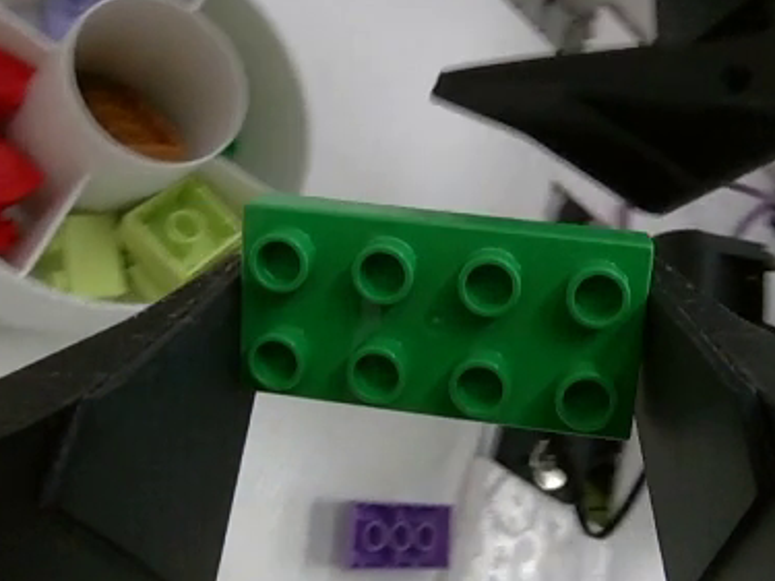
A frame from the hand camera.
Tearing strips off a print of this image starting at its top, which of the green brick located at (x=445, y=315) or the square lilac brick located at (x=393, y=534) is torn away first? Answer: The green brick
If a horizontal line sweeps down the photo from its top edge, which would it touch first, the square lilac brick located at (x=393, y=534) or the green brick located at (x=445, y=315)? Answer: The green brick
